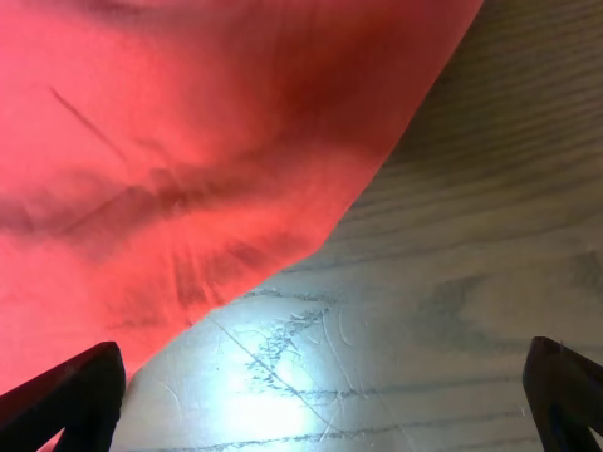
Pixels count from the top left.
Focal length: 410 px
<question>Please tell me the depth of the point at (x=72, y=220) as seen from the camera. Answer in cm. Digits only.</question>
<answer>20.1</answer>
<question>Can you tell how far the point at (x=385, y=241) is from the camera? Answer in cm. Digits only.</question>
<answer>19.7</answer>
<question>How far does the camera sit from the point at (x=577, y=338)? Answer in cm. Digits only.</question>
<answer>19.8</answer>
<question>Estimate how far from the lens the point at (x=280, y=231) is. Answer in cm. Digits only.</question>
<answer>19.8</answer>
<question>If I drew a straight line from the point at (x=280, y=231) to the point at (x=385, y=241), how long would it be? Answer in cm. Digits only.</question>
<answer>5.1</answer>
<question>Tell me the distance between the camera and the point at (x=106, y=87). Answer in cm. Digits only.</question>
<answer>19.3</answer>
